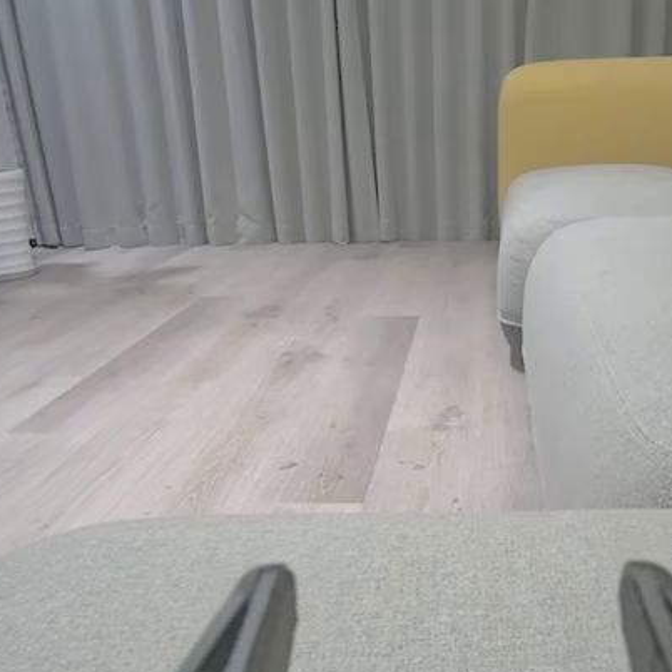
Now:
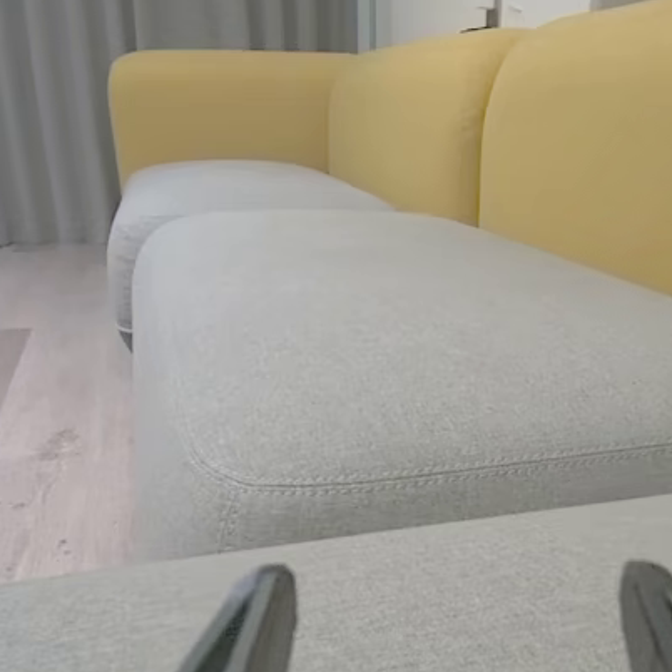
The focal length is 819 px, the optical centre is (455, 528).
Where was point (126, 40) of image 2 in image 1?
[516, 52]
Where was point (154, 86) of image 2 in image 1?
[542, 94]
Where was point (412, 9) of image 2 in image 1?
out of view
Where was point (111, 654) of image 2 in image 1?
[670, 558]
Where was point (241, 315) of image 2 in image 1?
[664, 316]
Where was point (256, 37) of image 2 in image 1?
[637, 42]
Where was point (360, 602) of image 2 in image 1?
out of view
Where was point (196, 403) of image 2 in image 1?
[635, 390]
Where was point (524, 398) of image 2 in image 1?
out of view
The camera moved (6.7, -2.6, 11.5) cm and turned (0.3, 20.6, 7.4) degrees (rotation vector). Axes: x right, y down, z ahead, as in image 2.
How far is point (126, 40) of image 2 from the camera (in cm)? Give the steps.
Match in image 1: (516, 52)
Lens distortion: too large to triangulate
Depth ≈ 294.8 cm
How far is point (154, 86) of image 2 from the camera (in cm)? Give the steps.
Match in image 1: (542, 94)
Lens distortion: too large to triangulate
Depth ≈ 246.5 cm
